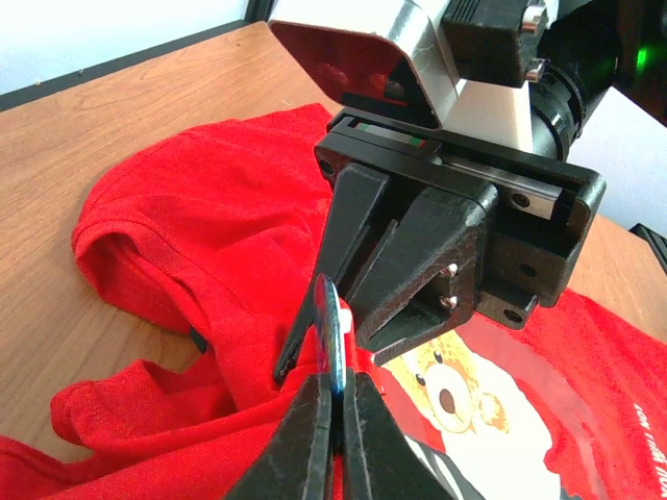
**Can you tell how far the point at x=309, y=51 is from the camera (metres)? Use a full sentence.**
From the viewpoint of this photo, the point at x=309, y=51 is 0.112 metres away.

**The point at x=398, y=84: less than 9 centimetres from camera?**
No.

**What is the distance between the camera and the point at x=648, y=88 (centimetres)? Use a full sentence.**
In camera coordinates, the point at x=648, y=88 has a depth of 17.1 centimetres.

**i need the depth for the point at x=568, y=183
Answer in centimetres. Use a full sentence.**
Seen from the camera, the point at x=568, y=183 lies at a depth of 12.1 centimetres.

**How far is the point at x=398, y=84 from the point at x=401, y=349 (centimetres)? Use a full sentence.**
Measured point to point, the point at x=398, y=84 and the point at x=401, y=349 are 9.2 centimetres apart.

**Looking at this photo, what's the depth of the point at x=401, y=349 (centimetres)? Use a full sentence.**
In camera coordinates, the point at x=401, y=349 has a depth of 15.1 centimetres.

